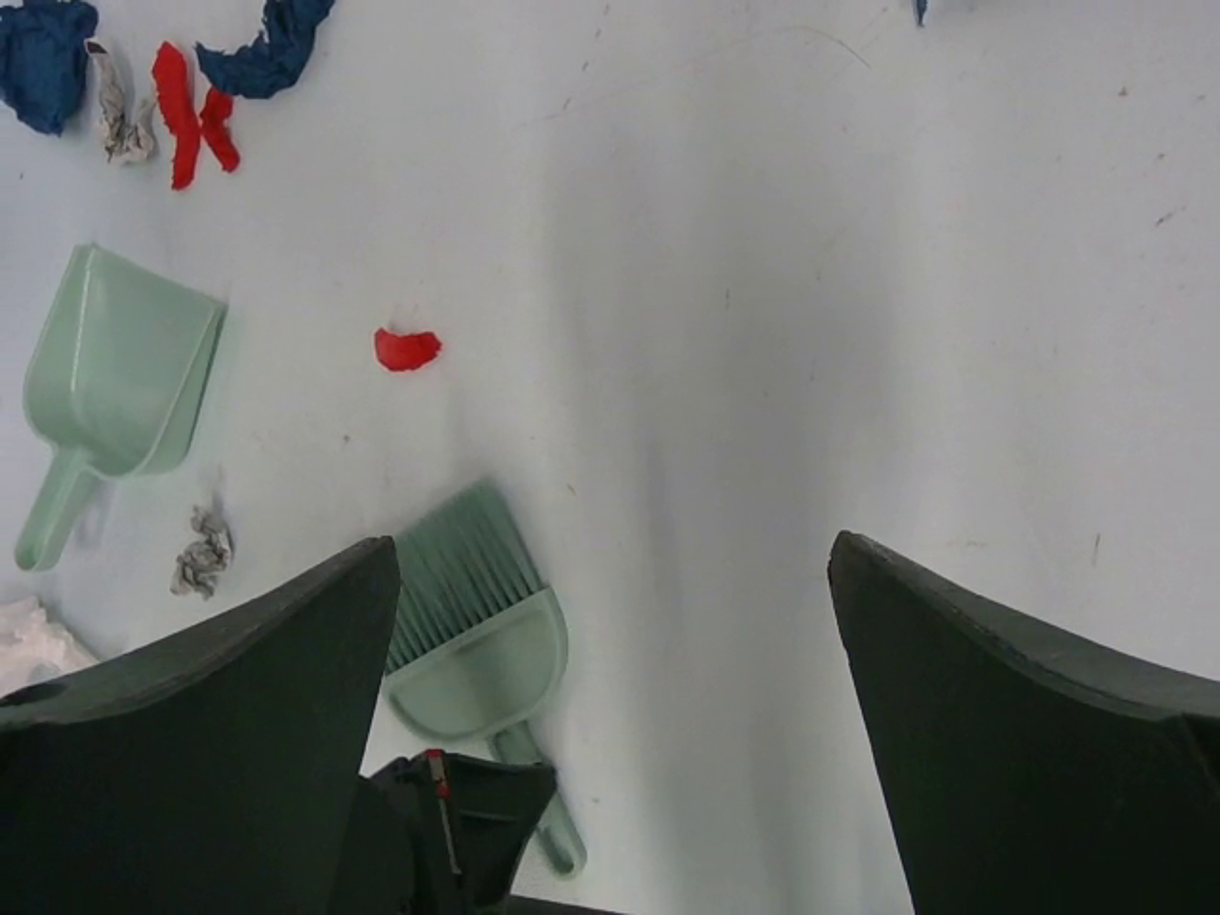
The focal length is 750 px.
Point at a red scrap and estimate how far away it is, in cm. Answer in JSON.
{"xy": [401, 351], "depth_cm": 38.9}
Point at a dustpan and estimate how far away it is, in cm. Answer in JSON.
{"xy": [117, 380], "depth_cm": 49.3}
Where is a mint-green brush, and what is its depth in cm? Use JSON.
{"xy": [477, 658], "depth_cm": 38.3}
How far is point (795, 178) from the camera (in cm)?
31.5
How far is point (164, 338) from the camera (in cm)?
47.3
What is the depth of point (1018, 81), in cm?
28.1
